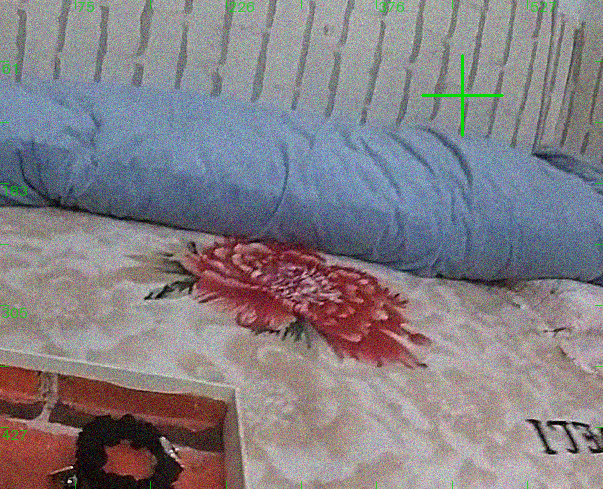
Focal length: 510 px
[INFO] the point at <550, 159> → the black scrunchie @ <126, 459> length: 106.4 cm
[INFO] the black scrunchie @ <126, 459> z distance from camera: 26.2 cm
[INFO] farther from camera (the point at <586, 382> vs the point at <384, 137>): The point at <384, 137>
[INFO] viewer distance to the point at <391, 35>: 106.0 cm
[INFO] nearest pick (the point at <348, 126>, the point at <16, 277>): The point at <16, 277>
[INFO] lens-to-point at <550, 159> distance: 103.0 cm
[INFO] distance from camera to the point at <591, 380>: 59.2 cm
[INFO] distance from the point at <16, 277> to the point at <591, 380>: 69.5 cm
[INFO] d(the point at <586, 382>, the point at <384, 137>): 46.9 cm
